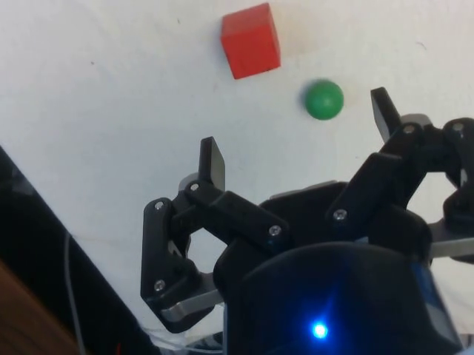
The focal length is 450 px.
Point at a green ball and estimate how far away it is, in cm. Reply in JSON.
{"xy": [324, 98], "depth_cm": 49.0}
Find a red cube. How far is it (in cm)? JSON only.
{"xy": [251, 49], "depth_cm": 43.8}
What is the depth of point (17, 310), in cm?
93.8
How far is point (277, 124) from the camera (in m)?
0.557
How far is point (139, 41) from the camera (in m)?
0.490
